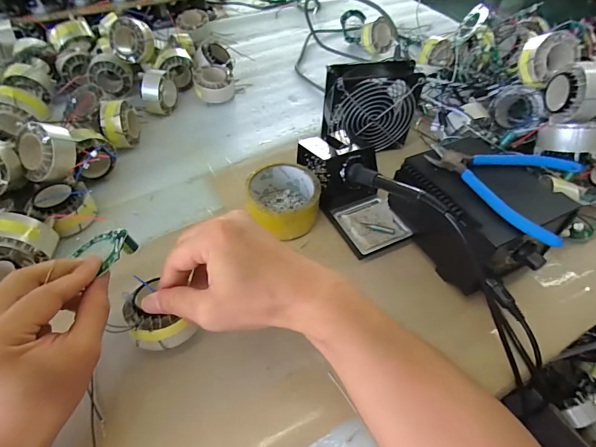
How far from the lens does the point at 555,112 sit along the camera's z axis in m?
0.436

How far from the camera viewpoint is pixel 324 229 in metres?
0.437

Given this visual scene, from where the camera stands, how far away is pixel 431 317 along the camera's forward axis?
369mm

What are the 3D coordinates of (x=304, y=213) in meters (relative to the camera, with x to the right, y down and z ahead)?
(0.007, -0.012, 0.398)

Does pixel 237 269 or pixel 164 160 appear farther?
pixel 164 160

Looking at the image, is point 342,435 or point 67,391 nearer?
point 67,391

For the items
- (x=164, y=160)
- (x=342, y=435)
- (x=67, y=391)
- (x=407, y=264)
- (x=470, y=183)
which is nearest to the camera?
(x=67, y=391)

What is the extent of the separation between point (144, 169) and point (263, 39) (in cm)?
45.4

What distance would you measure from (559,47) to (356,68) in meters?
0.258

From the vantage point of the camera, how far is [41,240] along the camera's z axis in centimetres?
36.6

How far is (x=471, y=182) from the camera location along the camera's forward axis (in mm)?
348

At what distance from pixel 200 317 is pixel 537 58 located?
50.5 centimetres

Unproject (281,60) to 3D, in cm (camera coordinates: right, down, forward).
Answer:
(-3.3, -32.8, 71.8)

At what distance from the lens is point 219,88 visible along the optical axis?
584 mm

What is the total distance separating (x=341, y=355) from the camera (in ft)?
0.810

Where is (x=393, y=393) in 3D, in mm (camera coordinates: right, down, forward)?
(65, 116, 243)

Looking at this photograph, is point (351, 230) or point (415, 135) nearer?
point (351, 230)

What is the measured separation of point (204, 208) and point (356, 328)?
0.896 feet

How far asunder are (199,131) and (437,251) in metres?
0.392

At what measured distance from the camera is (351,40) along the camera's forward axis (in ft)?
2.519

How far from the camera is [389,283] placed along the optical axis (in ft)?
1.283

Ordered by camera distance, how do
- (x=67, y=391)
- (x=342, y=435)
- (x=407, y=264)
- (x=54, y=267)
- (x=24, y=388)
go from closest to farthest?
(x=24, y=388), (x=67, y=391), (x=54, y=267), (x=342, y=435), (x=407, y=264)

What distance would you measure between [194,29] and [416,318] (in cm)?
69.8
